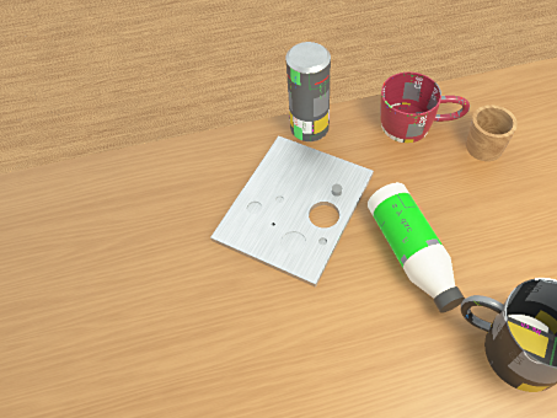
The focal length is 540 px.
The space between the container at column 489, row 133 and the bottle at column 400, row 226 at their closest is 11.9 cm.
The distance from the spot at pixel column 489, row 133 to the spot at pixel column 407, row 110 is 12.9 cm.
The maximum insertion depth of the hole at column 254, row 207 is 0.3 cm.
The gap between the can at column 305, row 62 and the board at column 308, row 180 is 0.9 cm.
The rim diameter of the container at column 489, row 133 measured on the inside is 4.5 cm.
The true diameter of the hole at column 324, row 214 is 3.8 cm.
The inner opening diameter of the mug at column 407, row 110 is 7.3 cm.
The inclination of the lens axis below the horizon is 58°.
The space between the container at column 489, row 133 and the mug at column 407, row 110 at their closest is 1.5 cm.
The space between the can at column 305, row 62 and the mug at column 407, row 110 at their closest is 6.7 cm.
